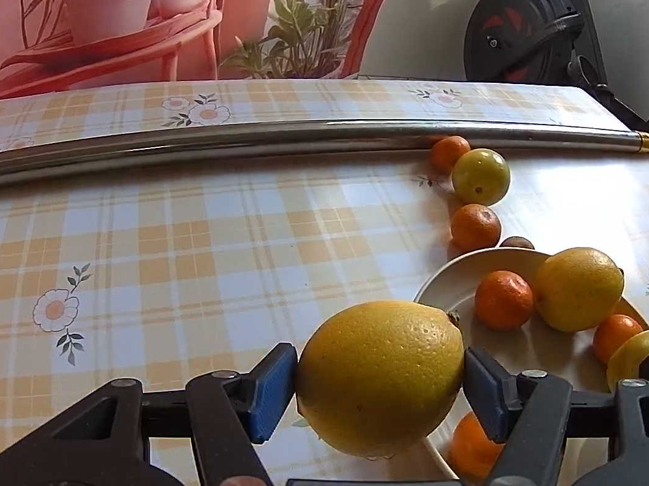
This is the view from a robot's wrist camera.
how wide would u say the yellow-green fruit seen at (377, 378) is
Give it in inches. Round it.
2 inches
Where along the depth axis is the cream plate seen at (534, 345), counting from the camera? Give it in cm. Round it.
28 centimeters
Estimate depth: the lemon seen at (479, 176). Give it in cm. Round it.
35 centimeters
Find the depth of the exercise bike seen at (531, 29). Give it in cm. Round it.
118 centimeters
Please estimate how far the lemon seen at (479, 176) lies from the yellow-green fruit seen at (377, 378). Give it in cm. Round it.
26 centimeters
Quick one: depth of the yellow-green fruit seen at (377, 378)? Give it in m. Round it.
0.13 meters
